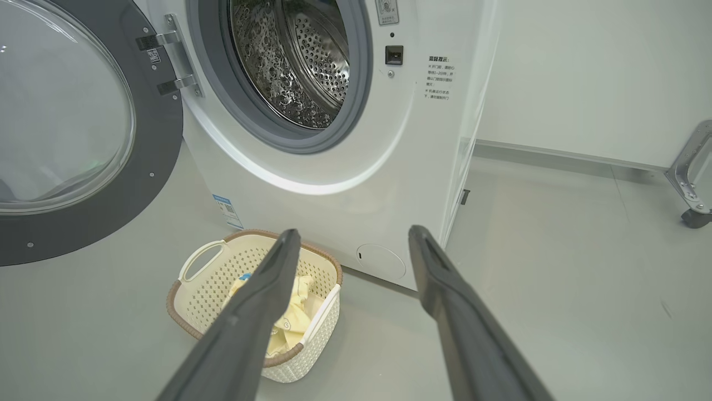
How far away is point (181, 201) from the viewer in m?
0.92

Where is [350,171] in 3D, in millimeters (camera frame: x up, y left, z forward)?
(48, 7, 466)

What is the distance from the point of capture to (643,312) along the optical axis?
0.52m

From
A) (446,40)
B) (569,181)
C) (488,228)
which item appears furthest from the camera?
(569,181)

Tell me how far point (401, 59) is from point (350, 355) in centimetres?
48.3

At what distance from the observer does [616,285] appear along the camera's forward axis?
0.57m

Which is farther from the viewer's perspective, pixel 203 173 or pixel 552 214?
pixel 552 214

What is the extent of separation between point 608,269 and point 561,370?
29.4 cm

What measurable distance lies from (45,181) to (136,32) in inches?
10.03

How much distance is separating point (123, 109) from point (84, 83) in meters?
0.06

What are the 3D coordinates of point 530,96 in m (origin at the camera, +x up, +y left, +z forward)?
(0.306, -0.520, 0.807)

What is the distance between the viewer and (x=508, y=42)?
2.474 ft

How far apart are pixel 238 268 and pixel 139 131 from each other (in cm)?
31.2

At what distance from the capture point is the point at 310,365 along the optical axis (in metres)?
0.45

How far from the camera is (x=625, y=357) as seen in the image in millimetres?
460

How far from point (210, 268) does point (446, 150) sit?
483mm

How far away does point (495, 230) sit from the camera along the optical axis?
0.72 metres

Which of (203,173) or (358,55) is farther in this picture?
(203,173)

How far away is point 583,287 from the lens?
57.2 centimetres

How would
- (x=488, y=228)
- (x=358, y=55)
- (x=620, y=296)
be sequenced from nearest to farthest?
(x=358, y=55) → (x=620, y=296) → (x=488, y=228)

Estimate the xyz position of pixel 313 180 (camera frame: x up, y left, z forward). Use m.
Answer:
(0.037, 0.078, 0.522)

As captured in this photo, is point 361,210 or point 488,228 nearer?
point 361,210

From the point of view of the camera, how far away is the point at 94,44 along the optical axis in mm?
371
